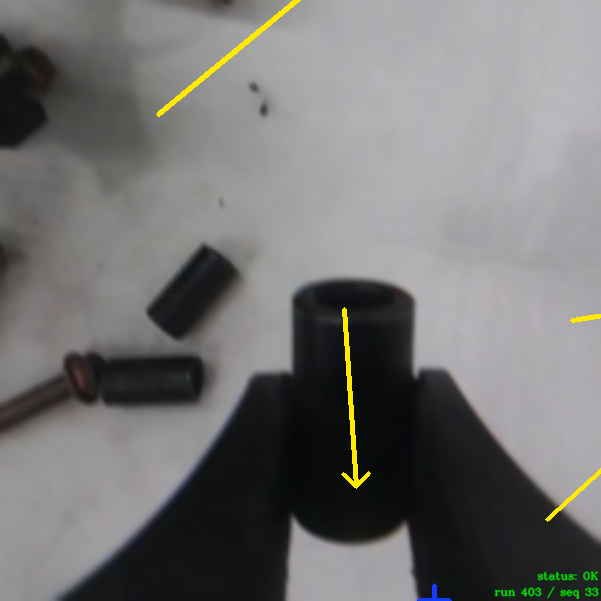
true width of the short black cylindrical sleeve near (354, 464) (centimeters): 1.7
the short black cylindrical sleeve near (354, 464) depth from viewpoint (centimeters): 10.3
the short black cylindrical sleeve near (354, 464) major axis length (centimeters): 3.8
